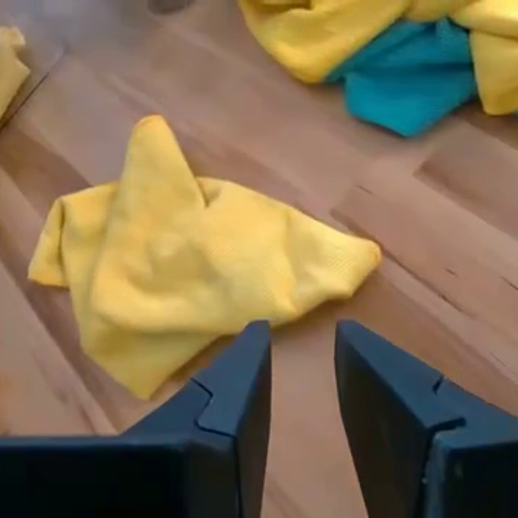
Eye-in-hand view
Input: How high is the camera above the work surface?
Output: 24.5 cm.
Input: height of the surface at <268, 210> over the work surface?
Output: 1.7 cm.
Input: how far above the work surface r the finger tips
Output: 13.8 cm.
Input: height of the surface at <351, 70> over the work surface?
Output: 1.6 cm.
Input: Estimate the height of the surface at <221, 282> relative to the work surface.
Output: 3.3 cm.
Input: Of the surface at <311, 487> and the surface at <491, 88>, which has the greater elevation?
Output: The surface at <491, 88>.
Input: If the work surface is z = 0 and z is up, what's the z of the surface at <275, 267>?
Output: 2.4 cm.
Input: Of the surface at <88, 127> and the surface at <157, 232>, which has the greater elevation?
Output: The surface at <157, 232>.
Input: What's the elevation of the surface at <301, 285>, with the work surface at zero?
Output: 2.2 cm.
